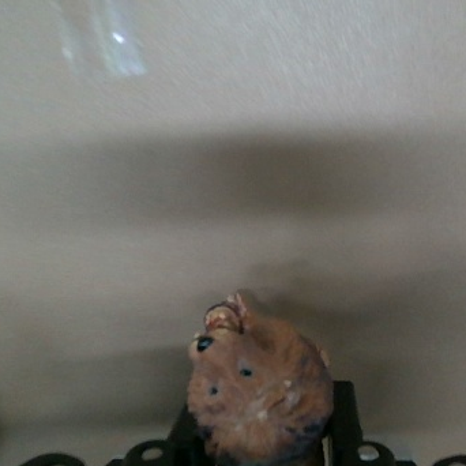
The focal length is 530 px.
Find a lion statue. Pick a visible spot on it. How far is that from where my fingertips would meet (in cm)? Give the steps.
Where the fingertips would meet: pixel (272, 412), depth ≈ 16.4 cm
Lion statue: pixel (259, 405), depth ≈ 11.4 cm
Forward = object depth - fingertip depth = 11.4 - 16.4 = -5.0 cm
Right of the fingertips ≈ 0.0 cm
Down from the fingertips ≈ -2.1 cm
Distance = √(forward² + right² + down²) = √((-5.0)² + 0.0² + (-2.1)²) = 5.4 cm
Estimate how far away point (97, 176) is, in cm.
17.5
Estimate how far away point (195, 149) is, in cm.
17.4
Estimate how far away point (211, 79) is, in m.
0.169
